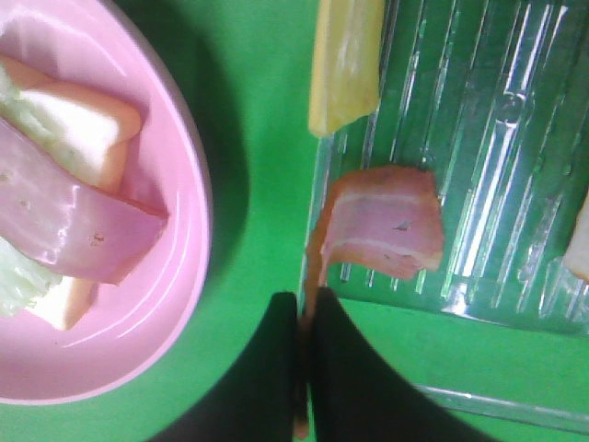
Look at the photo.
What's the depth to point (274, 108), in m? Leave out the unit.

0.189

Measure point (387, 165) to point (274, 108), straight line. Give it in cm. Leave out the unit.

5.2

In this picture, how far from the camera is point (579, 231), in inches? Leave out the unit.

7.0

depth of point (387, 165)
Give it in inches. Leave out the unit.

7.5

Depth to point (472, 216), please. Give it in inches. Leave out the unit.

7.6

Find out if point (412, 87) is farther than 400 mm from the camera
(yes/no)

No

